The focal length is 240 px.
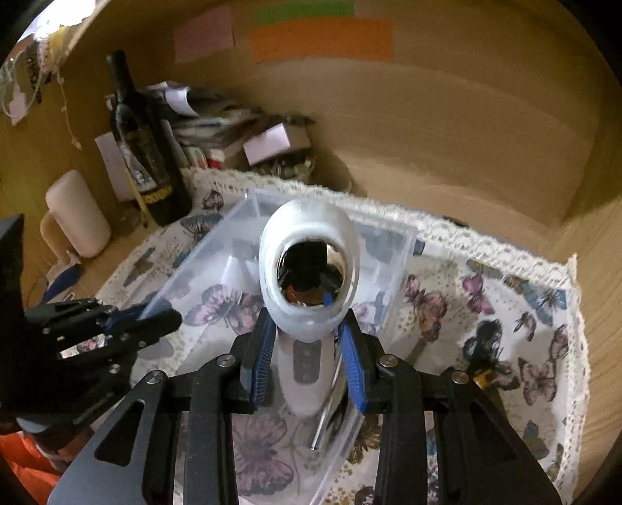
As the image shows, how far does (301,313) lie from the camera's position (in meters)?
0.101

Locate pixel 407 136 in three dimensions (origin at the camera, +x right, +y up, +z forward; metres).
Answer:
(0.138, 0.163, 0.273)

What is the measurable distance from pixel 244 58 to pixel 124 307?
39.2cm

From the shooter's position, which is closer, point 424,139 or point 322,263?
point 322,263

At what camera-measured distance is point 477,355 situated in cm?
17.1

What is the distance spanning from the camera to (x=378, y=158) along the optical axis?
316 millimetres

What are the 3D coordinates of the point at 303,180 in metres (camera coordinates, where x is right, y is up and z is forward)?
(-0.002, 0.105, 0.317)

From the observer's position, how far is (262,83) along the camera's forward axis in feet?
0.969

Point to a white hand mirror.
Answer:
(309, 272)

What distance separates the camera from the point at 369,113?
0.273 meters

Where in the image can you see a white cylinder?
(78, 214)

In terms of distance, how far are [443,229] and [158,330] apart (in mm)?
306

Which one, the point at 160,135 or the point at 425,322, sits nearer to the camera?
the point at 425,322

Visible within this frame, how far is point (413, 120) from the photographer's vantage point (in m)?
0.253

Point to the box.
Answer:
(210,268)

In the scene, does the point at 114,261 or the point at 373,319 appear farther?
the point at 114,261

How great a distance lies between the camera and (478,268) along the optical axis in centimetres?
23.4

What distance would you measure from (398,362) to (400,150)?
0.302m

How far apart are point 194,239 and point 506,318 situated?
39.1 centimetres

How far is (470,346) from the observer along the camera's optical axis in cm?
17.9
